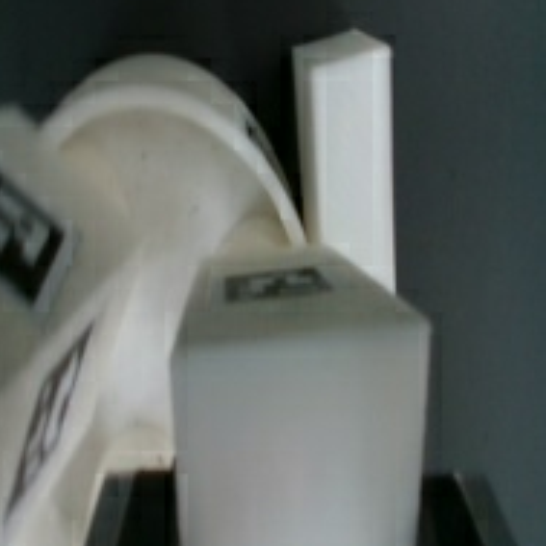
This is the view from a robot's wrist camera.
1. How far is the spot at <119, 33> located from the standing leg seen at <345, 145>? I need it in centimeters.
About 7.1 cm.
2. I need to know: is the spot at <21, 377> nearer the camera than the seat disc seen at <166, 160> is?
Yes.
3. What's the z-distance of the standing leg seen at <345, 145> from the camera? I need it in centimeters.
About 12.1 cm.
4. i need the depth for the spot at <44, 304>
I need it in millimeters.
About 79 mm.
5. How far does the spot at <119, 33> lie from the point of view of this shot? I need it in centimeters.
About 13.8 cm.
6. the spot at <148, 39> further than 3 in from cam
Yes.
